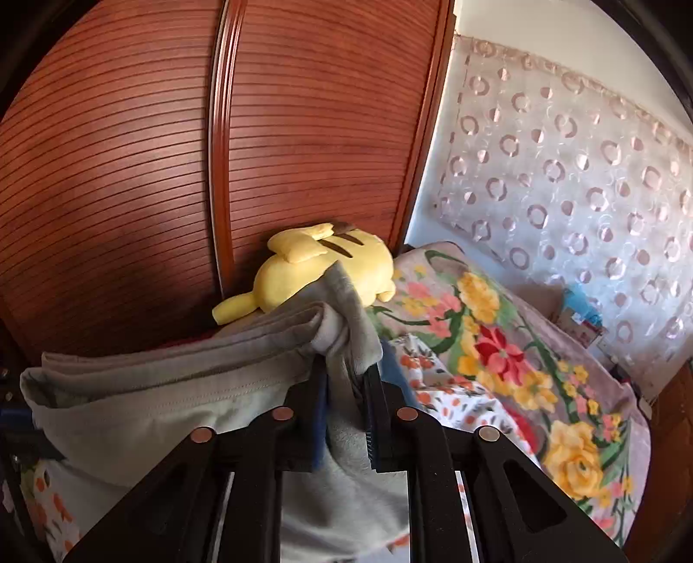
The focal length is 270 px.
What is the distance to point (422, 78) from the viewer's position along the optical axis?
65.8cm

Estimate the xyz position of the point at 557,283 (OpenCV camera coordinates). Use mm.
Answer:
(1321, -59, 1302)

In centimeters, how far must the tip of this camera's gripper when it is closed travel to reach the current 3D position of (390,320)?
59.4

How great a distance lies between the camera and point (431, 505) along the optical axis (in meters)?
0.042

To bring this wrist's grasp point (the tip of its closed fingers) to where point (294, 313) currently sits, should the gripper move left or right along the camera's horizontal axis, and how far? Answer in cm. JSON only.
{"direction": "left", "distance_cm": 2.8}

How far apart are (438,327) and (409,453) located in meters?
0.737

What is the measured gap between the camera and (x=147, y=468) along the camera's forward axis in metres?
0.102

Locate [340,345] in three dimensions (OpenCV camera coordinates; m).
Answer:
(-0.002, 0.023, 0.113)

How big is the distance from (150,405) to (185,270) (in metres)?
0.570

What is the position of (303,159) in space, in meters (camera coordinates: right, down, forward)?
(-0.107, -0.337, 0.620)

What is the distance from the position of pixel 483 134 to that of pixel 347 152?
1259 millimetres

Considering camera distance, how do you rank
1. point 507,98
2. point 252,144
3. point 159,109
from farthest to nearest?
1. point 507,98
2. point 252,144
3. point 159,109

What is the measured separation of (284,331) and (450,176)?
1885mm

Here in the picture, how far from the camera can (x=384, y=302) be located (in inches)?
30.09

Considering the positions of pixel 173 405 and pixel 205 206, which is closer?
pixel 173 405

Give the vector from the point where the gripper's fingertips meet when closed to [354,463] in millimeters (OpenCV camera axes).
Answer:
(3, 41, -24)

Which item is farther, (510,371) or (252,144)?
(510,371)

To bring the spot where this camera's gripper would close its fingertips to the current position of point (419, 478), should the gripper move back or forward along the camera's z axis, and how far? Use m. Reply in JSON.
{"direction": "back", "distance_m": 0.076}

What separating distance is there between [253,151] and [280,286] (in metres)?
0.317

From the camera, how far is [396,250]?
1.172 m

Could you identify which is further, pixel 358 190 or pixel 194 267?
pixel 358 190

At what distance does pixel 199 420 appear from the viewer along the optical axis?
0.130m

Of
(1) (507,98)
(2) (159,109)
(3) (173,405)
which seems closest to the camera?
(3) (173,405)

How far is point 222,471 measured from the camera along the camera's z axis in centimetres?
6.0

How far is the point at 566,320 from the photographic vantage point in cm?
112.2

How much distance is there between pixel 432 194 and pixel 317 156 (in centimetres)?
141.8

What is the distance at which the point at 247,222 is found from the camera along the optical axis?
62.2 centimetres
